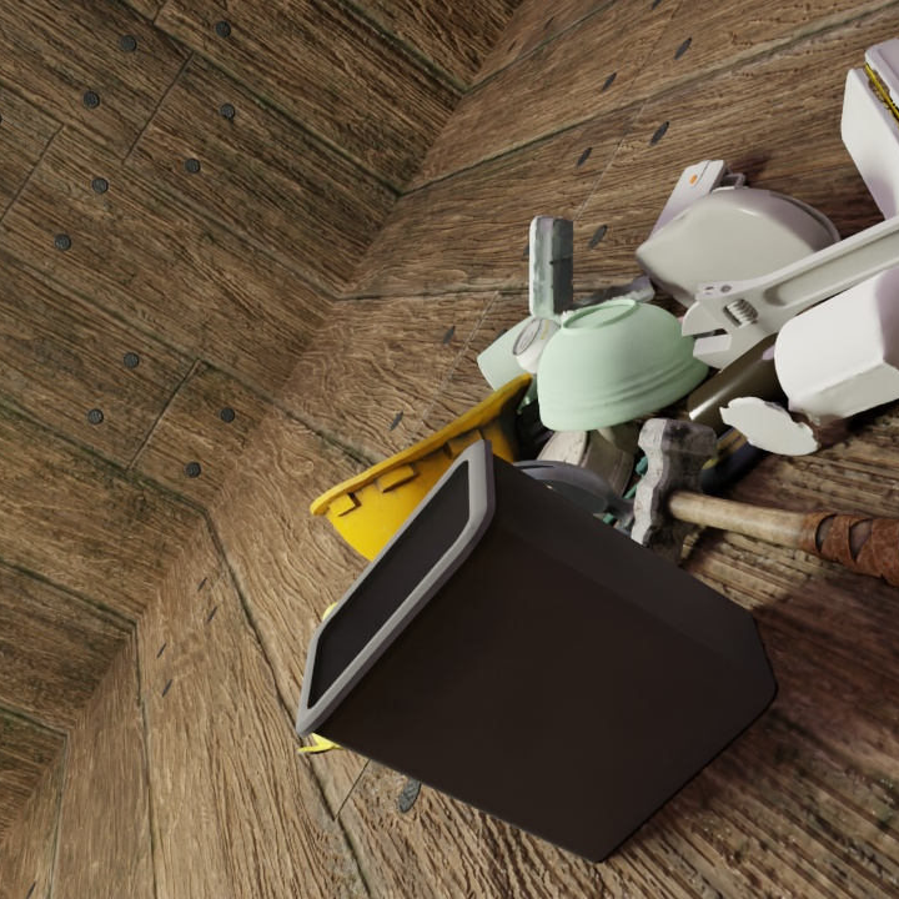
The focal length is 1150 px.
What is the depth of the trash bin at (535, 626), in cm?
70.3
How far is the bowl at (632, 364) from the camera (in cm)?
97.3
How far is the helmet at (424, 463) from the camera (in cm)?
112.9
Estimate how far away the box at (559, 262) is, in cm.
110.8
